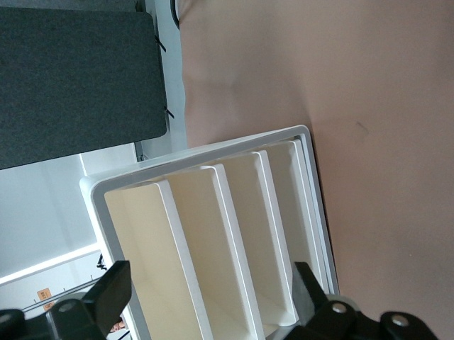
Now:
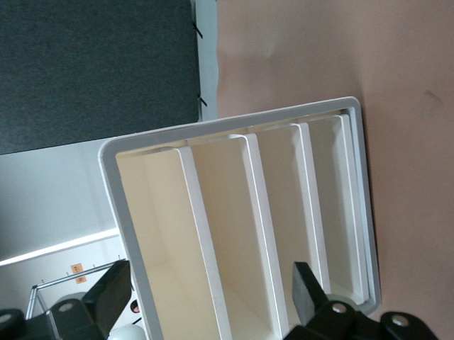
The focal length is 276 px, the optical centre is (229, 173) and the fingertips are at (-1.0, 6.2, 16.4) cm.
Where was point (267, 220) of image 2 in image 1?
[237, 236]
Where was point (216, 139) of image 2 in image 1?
[188, 170]
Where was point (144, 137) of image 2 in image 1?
[128, 176]
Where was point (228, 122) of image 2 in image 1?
[199, 156]
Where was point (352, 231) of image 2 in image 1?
[311, 236]
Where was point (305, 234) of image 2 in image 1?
[271, 244]
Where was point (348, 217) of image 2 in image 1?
[306, 225]
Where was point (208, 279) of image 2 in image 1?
[190, 293]
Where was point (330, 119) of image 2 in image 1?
[285, 144]
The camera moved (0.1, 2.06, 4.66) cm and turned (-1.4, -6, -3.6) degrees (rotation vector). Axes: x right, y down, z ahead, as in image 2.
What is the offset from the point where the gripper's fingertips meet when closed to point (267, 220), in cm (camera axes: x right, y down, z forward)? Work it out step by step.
In image 1: (237, 236)
Lens distortion: small
Corrected for the turn = (237, 236) rotated by (1.4, 6, 3.6) degrees = (262, 231)
Shift in y = 231 - 220 = 11 px
Pixels from centre = 231 - 173 = 58 px
Depth = (focal length × move down - pixels from centre × move ahead) / shift = (276 × 2.06 - 58 × 4.66) / 11 = (568.56 - 270.28) / 11 = 298.28 / 11 = 27.1 cm
Right of the camera = (x - centre x) × depth / focal length = (267 - 229) × 27.1 / 276 = 3.7 cm
Down from the camera = (y - centre y) × depth / focal length = (220 - 173) × 27.1 / 276 = 4.6 cm
Offset = (right, down, depth) - fingertips = (3.7, 4.6, 27.1) - (-1.0, 6.2, 16.4) = (4.7, -1.6, 10.7) cm
Between the fingers? no
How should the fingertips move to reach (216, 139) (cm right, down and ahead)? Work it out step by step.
In image 1: (188, 170)
Lens distortion: small
Corrected for the turn = (188, 170) rotated by (1.4, 6, 3.6) degrees = (218, 162)
Shift in y = 162 - 139 = 23 px
Pixels from centre = 162 - 173 = -11 px
Depth = (focal length × move down - pixels from centre × move ahead) / shift = (276 × 2.06 - (-11) × 4.66) / 23 = (568.56 - (-51.26)) / 23 = 619.82 / 23 = 26.9 cm
Right of the camera = (x - centre x) × depth / focal length = (216 - 229) × 26.9 / 276 = -1.3 cm
Down from the camera = (y - centre y) × depth / focal length = (139 - 173) × 26.9 / 276 = -3.3 cm
Offset = (right, down, depth) - fingertips = (-1.3, -3.3, 26.9) - (-1.0, 6.2, 16.4) = (-0.3, -9.5, 10.5) cm
Between the fingers? no
